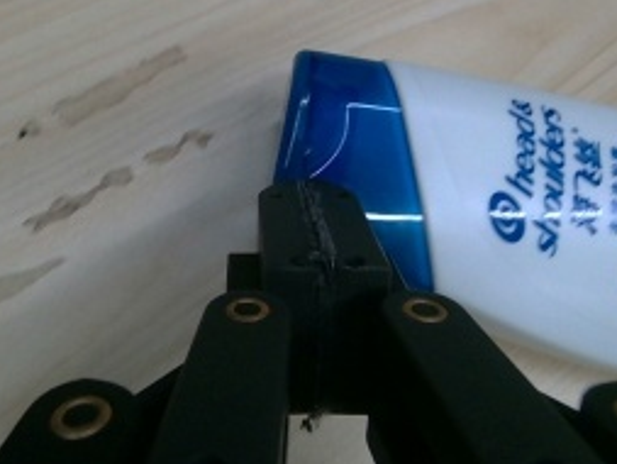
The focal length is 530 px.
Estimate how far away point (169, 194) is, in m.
0.138
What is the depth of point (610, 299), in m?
0.117
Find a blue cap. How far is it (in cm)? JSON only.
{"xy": [345, 135], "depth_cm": 10.3}
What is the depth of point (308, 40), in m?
0.156
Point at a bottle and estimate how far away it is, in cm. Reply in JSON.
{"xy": [569, 211], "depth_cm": 11.5}
